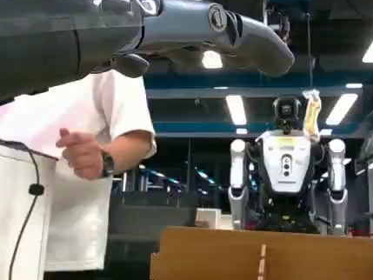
Question: the depth at point x=334, y=260?
(A) 175 mm
(B) 306 mm
Answer: B

Question: Please identify which of point x=17, y=151 and point x=184, y=275 is nearest the camera.
(A) point x=17, y=151
(B) point x=184, y=275
Answer: B

Question: camera to point x=244, y=268 distance pls
(A) 546 mm
(B) 324 mm
(C) 1558 mm
(D) 922 mm
Answer: B

Question: Point x=63, y=173 vs point x=198, y=270, which is nearer the lens?
(A) point x=198, y=270
(B) point x=63, y=173
Answer: A

Question: Tell me the distance from the viewpoint to point x=282, y=265.
(A) 154 mm
(B) 316 mm
(C) 1326 mm
(D) 647 mm
Answer: B

Question: Say how far point x=184, y=275 is from point x=282, y=265.
(A) 50 mm
(B) 85 mm
(C) 147 mm
Answer: B

